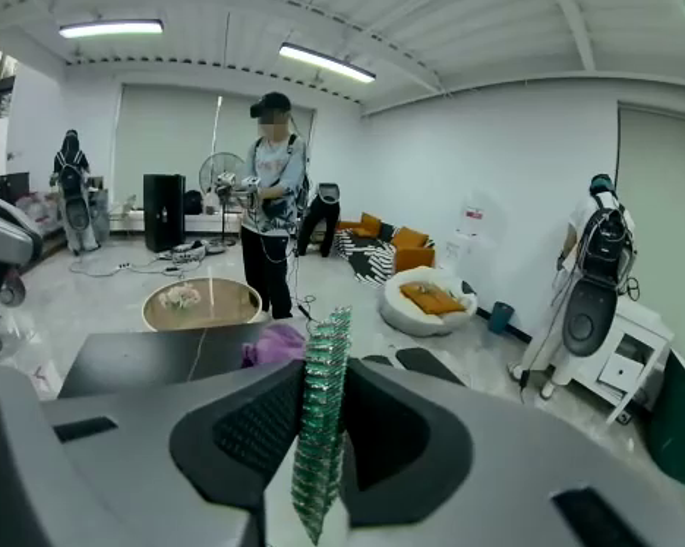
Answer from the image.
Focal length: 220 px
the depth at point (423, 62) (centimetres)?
about 194.8 centimetres
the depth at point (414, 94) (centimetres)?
about 263.6 centimetres
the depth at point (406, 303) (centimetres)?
about 194.4 centimetres
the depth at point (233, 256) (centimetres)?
about 287.4 centimetres
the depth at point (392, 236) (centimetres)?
about 341.6 centimetres
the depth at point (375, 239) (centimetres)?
about 342.1 centimetres
